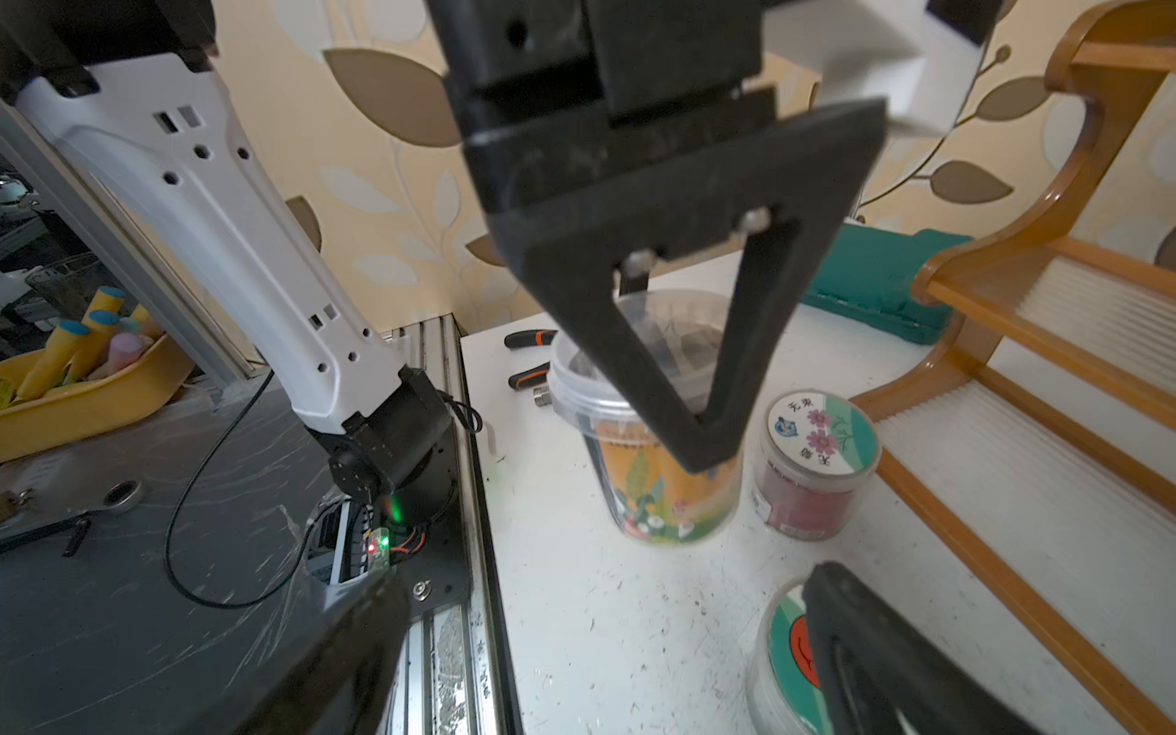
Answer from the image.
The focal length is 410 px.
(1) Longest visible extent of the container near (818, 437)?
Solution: Maybe 11.2 cm.
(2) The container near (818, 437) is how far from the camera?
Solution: Estimated at 31.1 cm.
